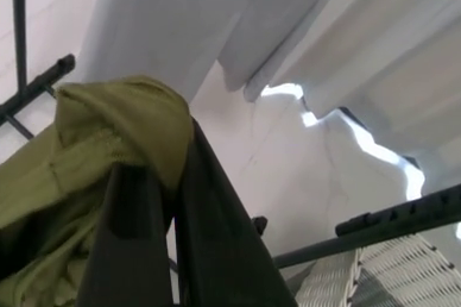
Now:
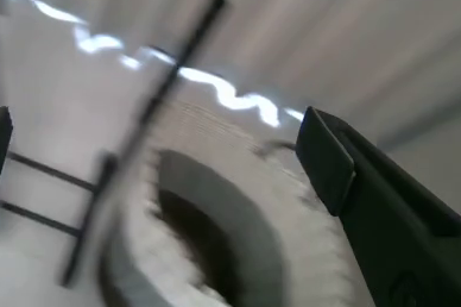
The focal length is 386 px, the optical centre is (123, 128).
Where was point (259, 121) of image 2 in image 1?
[450, 234]
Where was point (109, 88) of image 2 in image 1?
[280, 144]
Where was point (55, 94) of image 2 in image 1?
[221, 135]
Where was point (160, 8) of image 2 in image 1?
[373, 76]
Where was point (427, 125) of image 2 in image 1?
out of view
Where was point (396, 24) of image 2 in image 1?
out of view
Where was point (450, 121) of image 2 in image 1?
out of view
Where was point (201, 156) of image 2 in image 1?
[392, 284]
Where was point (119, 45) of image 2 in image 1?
[302, 98]
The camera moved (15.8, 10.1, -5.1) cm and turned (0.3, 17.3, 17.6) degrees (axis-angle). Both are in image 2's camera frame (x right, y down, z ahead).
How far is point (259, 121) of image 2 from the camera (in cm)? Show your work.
Same point in image 1: (450, 234)
Lens distortion: too large to triangulate
Depth by eye ~ 150.4 cm
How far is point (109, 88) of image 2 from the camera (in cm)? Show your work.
Same point in image 1: (280, 144)
Lens distortion: small
Corrected for the turn = (280, 144) rotated by (-0.3, -17.3, -17.6) degrees = (155, 117)
Disparity in x = 155 - 109 = 46 px
Pixels from centre = 155 - 123 = 32 px
Depth = (focal length * move right - pixels from centre * move ahead) / disparity = (386 * 15.8 - 32 * (-5.1)) / 46 = (6098.8 - (-163.2)) / 46 = 6262 / 46 = 136.1 cm
